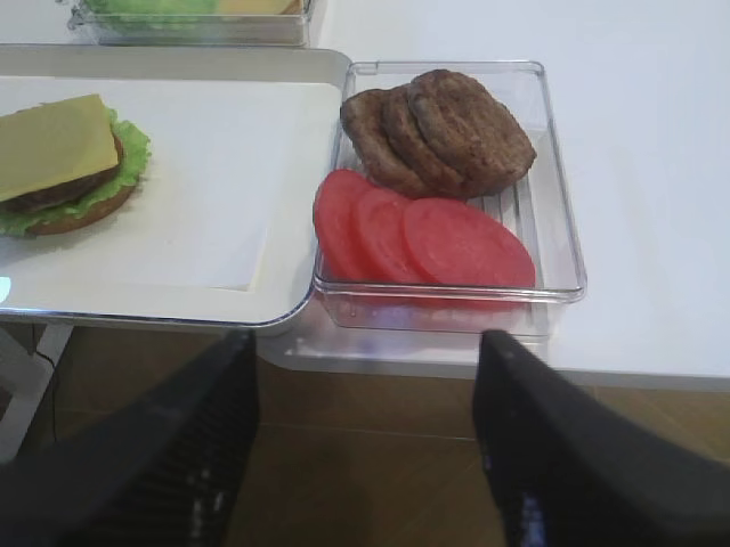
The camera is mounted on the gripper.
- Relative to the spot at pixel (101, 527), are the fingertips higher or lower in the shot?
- Higher.
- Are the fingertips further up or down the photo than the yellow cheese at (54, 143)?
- Down.
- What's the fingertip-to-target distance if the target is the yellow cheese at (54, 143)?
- ~31.3 centimeters.
